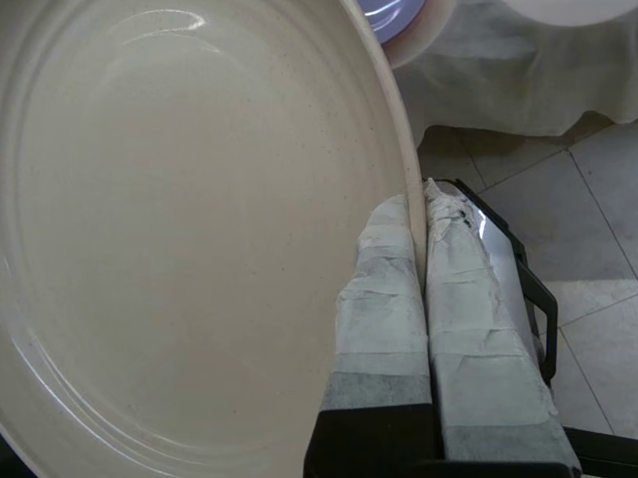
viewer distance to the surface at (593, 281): 971 mm
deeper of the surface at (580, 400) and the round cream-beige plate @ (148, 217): The surface at (580, 400)
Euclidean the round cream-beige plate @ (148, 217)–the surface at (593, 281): 1004 mm
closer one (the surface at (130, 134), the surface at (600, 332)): The surface at (130, 134)
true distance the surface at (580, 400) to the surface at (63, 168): 1086 mm
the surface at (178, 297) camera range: 187 mm
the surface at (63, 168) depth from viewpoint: 194 mm
